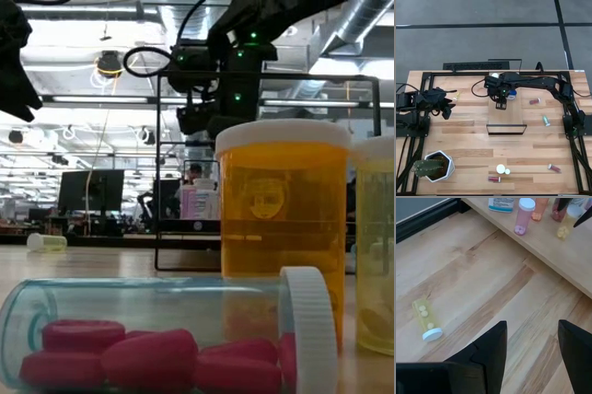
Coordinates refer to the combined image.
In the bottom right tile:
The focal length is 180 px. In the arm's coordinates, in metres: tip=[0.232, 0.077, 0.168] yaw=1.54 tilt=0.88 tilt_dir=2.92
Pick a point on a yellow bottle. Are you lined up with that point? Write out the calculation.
Yellow bottle: at (427, 320)
Going straight down, the gripper lands at: (497, 367)
Error right in the picture ≈ -0.111 m
Error up in the picture ≈ 0.064 m
Picture right, in the arm's axes = (cos(yaw), sin(yaw)) = (cos(1.54), sin(1.54)) = (0.031, 1.000)
Picture up, in the arm's axes = (-sin(yaw), cos(yaw)) = (-1.000, 0.031)
Move = error right × picture right + error up × picture up = -0.111 × (0.031, 1.000) + 0.064 × (-1.000, 0.031) = (-0.067, -0.109) m
Target = tip + move = (0.232, 0.077) + (-0.067, -0.109) = (0.165, -0.032) m
Length of the move = √((-0.067)² + (-0.109)²) = 0.128 m
Lined up (within 0.02 m)? 0.128 ≥ 0.02, so no
